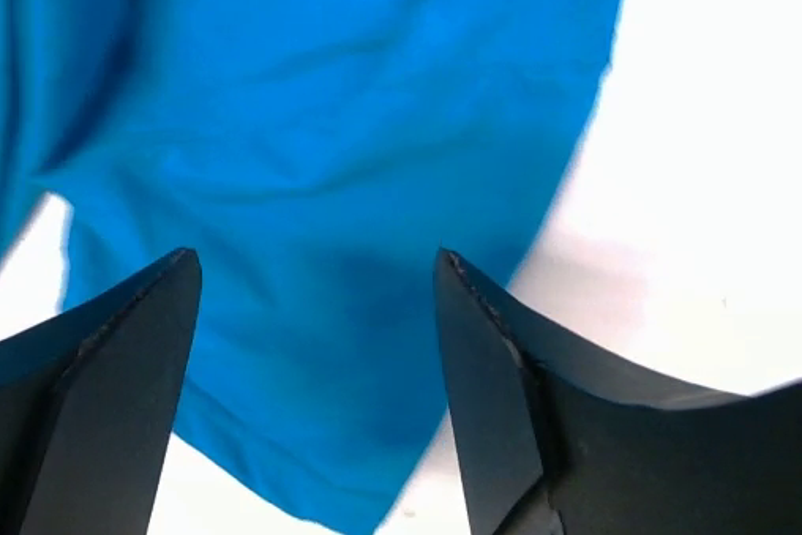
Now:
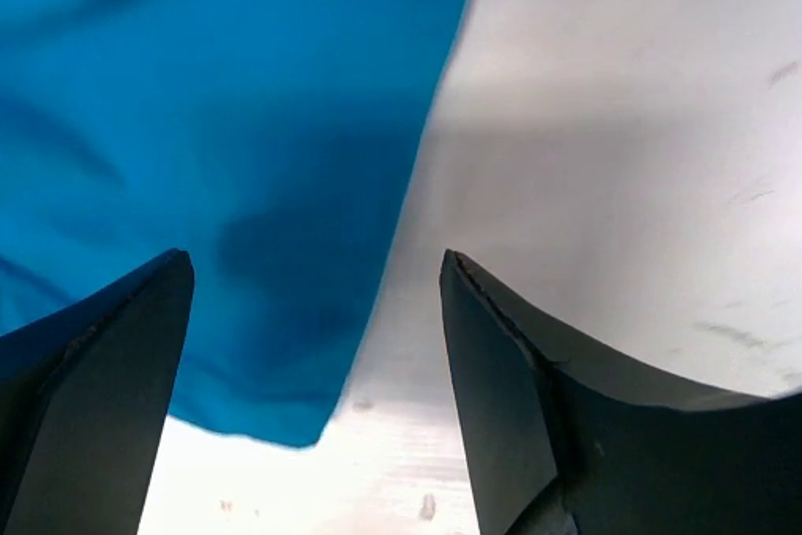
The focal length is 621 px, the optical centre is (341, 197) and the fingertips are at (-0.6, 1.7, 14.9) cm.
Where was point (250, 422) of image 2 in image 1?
[323, 511]
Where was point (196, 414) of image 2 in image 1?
[283, 499]
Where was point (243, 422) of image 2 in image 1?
[318, 510]
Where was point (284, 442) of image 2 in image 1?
[346, 533]
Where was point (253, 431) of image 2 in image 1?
[324, 519]
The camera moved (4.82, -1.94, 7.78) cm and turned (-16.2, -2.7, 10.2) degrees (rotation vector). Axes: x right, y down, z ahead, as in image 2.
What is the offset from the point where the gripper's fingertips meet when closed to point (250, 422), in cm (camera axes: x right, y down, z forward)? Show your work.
In image 1: (323, 511)
Lens distortion: small
With the camera's turn undone = (323, 511) rotated by (16.2, 2.7, -10.2) degrees = (389, 311)
Shift in x = 389 − 250 = 139 px
Pixels from centre = 389 − 341 = 48 px
Depth = (focal length × move right − pixels from centre × move ahead) / shift = (621 × 4.82 − 48 × 7.78) / 139 = (2993.22 − 373.44) / 139 = 2619.78 / 139 = 18.8 cm
Right of the camera = (x − centre x) × depth / focal length = (250 − 341) × 18.8 / 621 = -2.8 cm
Down from the camera = (y − centre y) × depth / focal length = (422 − 197) × 18.8 / 621 = 6.8 cm
From the fingertips = (right, down, depth) − fingertips = (-2.8, 6.8, 18.8) − (-0.6, 1.7, 14.9) = (-2.2, 5.1, 3.9) cm
Between the fingers? no
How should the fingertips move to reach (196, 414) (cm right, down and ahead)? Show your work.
In image 1: (283, 499)
Lens distortion: small
With the camera's turn undone = (283, 499) rotated by (16.2, 2.7, -10.2) degrees = (351, 306)
Shift in x = 351 − 196 = 155 px
Pixels from centre = 351 − 341 = 10 px
Depth = (focal length × move right − pixels from centre × move ahead) / shift = (621 × 4.82 − 10 × 7.78) / 155 = (2993.22 − 77.8) / 155 = 2915.42 / 155 = 18.8 cm
Right of the camera = (x − centre x) × depth / focal length = (196 − 341) × 18.8 / 621 = -4.4 cm
Down from the camera = (y − centre y) × depth / focal length = (414 − 197) × 18.8 / 621 = 6.6 cm
From the fingertips = (right, down, depth) − fingertips = (-4.4, 6.6, 18.8) − (-0.6, 1.7, 14.9) = (-3.8, 4.9, 3.9) cm
Between the fingers? no
